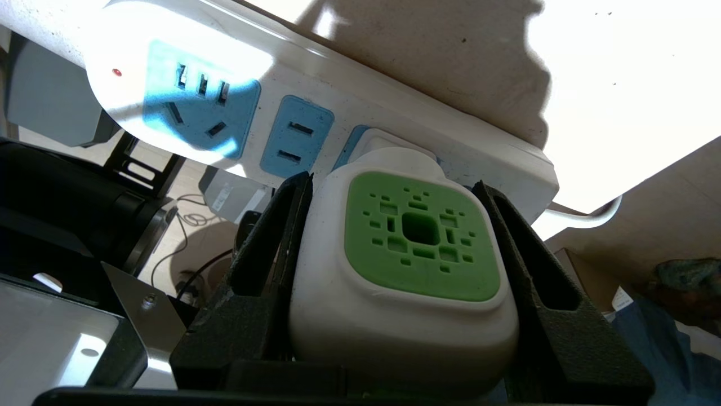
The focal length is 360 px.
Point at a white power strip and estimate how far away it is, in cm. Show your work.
Pixel: (218, 86)
Endpoints: (86, 36), (552, 197)
Apparent size = √((552 − 86)² + (197 − 36)²) = 493 px
Physical size ≈ 16.9 cm
Distance from the camera = focal length × physical size ÷ apparent size = 360 × 16.9 ÷ 493 = 12.3 cm
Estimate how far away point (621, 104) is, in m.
0.143
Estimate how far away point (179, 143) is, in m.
0.132
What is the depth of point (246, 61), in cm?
11.2
